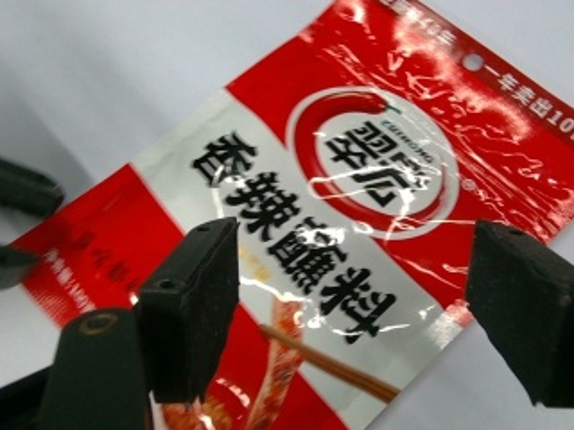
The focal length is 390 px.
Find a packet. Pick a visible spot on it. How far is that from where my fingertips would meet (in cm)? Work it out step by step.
Where the fingertips would meet: pixel (346, 237), depth ≈ 11.2 cm
Packet: pixel (382, 137), depth ≈ 18.1 cm
Ahead = object depth − fingertip depth = 18.1 − 11.2 = 6.9 cm
Right of the fingertips ≈ 2.3 cm
Down from the fingertips ≈ -4.3 cm
Distance = √(ahead² + right² + down²) = √(6.9² + 2.3² + (-4.3)²) = 8.4 cm
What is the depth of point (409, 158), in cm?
17.7
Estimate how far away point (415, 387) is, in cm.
15.4
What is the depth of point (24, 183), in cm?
16.6
